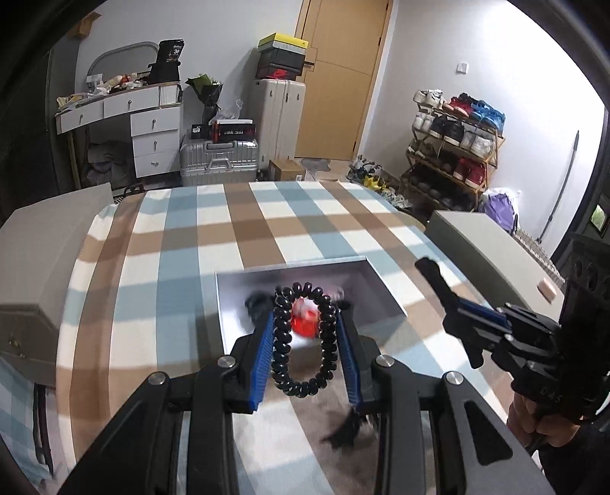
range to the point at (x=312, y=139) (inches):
82.2
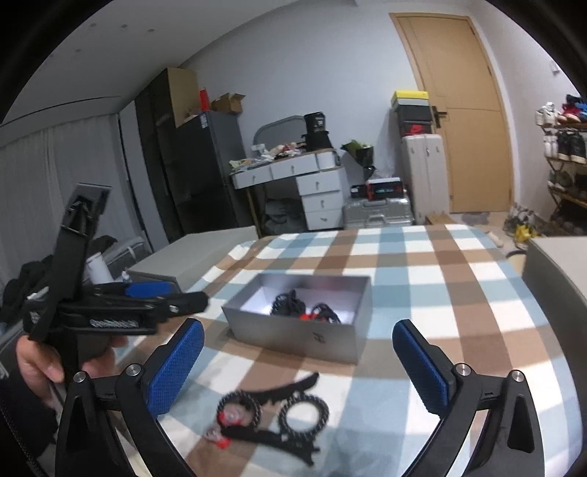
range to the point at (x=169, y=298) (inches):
6.0
